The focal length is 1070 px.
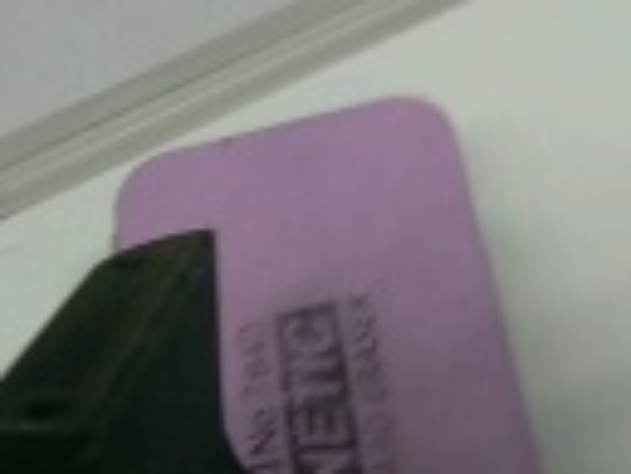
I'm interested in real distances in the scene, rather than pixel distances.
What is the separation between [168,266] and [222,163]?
2.78 inches

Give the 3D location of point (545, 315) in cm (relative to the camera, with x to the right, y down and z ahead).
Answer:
(3.5, 1.2, 16.0)

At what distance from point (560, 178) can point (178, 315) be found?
10.3cm

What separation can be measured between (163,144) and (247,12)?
1.66 inches

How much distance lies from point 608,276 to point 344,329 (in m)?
0.05

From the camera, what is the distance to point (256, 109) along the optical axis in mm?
195

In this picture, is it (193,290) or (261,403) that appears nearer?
(193,290)

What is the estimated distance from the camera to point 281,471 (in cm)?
12.3

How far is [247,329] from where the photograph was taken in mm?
139

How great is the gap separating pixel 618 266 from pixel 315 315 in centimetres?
5.4

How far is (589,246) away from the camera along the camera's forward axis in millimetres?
165

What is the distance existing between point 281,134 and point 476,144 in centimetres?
3.8

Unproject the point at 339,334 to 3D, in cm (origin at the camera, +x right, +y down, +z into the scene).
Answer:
(0.3, 1.2, 13.2)

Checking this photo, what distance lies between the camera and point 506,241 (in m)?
0.17

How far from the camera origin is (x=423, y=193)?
0.476 feet

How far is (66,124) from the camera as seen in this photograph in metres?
0.20

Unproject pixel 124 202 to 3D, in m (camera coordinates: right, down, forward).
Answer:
(-0.027, -0.005, 0.158)

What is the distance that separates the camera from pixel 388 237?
14.1cm

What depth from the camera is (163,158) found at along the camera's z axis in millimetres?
163
